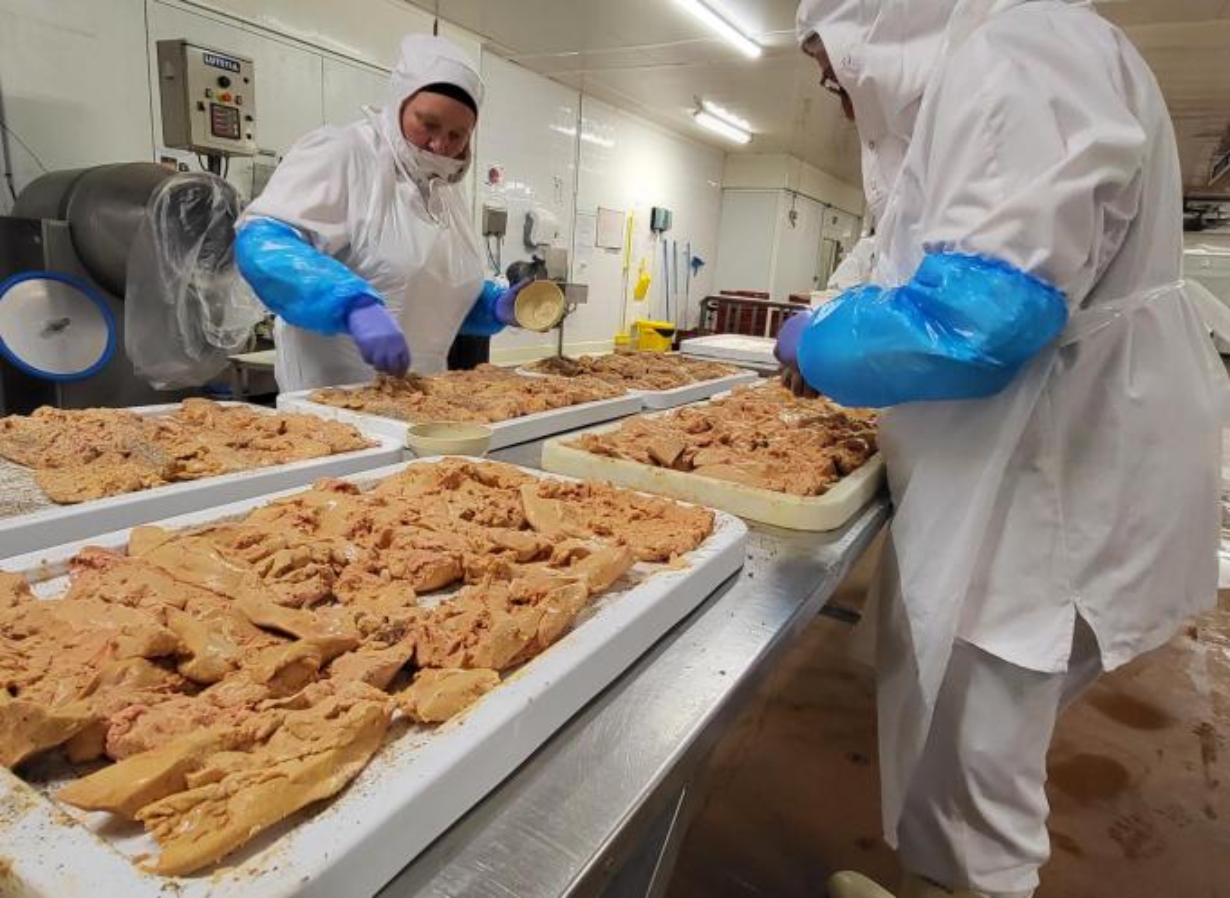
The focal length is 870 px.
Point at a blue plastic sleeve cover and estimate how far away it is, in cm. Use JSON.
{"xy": [931, 333], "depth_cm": 102.8}
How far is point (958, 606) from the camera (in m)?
1.17
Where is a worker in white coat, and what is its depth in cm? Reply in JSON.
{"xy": [376, 232], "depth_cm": 195.7}
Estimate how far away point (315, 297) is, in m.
1.65
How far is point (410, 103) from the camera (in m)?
1.90
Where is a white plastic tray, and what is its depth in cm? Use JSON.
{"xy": [499, 427], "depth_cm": 154.3}
